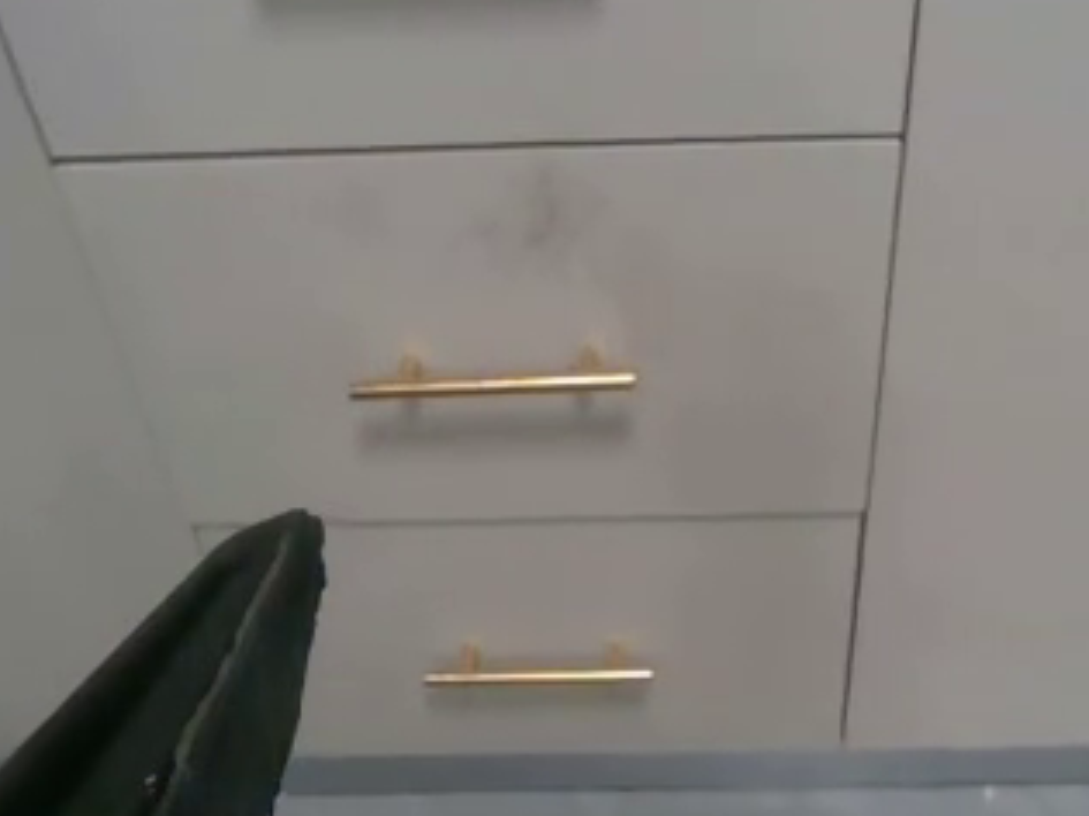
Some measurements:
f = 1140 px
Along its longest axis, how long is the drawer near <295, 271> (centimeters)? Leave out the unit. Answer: 41
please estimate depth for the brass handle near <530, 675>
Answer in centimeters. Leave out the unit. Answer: 78
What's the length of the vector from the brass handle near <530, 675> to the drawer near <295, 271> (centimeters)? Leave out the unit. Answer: 32
